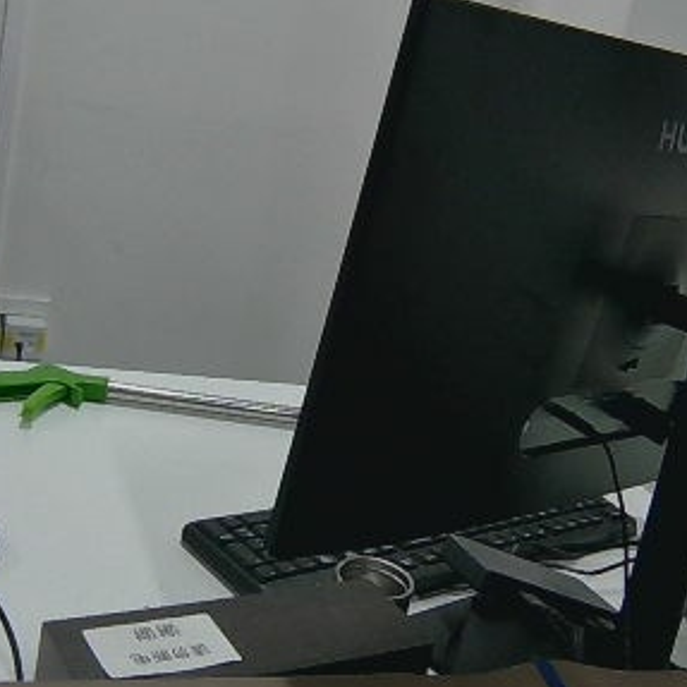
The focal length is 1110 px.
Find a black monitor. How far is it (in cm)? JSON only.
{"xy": [563, 178], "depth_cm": 62.9}
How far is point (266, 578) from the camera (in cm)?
82.6
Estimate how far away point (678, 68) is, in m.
0.66
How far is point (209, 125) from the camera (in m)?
2.40
